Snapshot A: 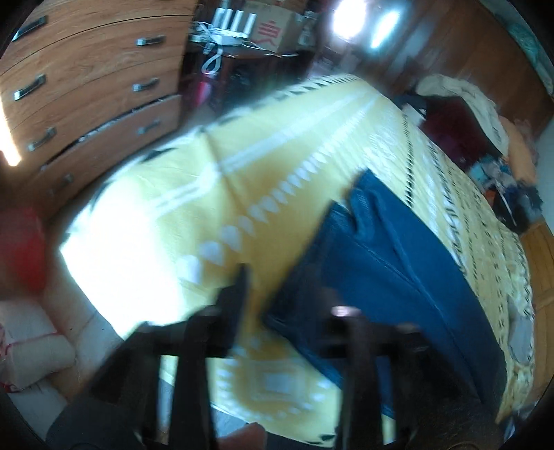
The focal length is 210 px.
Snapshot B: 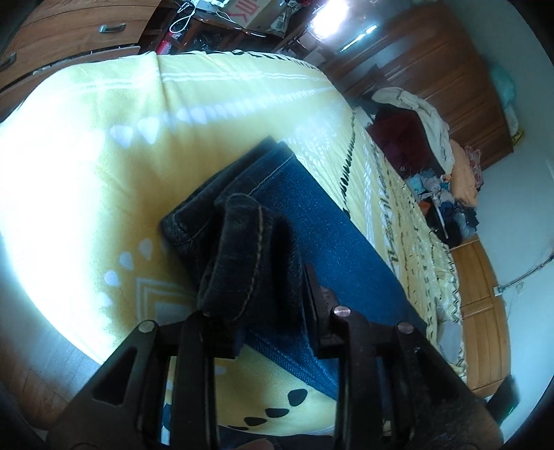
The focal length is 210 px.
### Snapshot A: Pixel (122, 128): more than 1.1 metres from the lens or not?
no

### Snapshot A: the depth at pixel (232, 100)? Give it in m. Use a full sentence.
The camera sees pixel (232, 100) at a depth of 1.034 metres.

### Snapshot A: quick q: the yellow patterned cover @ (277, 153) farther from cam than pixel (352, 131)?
no

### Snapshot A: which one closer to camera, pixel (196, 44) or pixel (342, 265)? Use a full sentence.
Comparing pixel (196, 44) and pixel (342, 265), the smaller distance from the camera belongs to pixel (342, 265).

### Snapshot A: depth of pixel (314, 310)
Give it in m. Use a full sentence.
From where the picture was taken, pixel (314, 310) is about 0.079 metres away.

